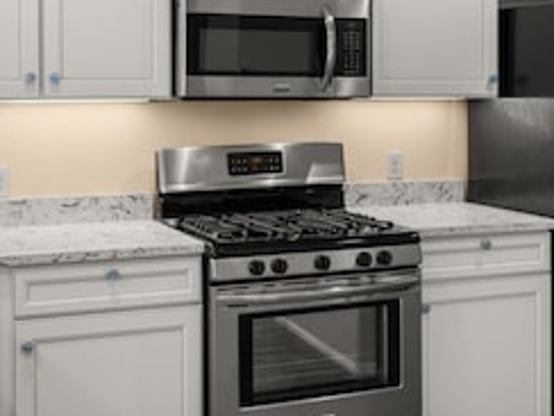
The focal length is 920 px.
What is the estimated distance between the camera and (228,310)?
3.08m

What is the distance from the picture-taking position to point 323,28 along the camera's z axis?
11.2 ft

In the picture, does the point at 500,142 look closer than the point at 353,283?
No

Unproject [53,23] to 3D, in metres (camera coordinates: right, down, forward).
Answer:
(-0.77, -0.63, 3.09)

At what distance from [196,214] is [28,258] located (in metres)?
0.90

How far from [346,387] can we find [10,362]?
115 cm

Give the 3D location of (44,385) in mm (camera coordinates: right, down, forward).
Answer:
(-732, 550, 2946)

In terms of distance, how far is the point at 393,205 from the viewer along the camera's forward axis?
402cm

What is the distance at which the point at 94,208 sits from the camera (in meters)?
3.51

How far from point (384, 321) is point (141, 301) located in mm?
874

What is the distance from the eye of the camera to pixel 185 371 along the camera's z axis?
3.10 meters

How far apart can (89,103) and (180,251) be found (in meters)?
0.79

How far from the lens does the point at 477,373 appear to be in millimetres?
3567

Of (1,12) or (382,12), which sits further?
(382,12)

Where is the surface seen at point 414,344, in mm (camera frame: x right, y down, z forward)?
(481, 472, 3367)

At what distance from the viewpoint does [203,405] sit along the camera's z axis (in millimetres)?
3129

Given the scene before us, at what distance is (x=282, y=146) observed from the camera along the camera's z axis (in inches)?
148

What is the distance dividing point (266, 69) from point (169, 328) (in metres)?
1.00

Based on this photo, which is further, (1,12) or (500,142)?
(500,142)

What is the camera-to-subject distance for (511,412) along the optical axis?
365 cm

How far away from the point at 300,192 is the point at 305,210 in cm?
8
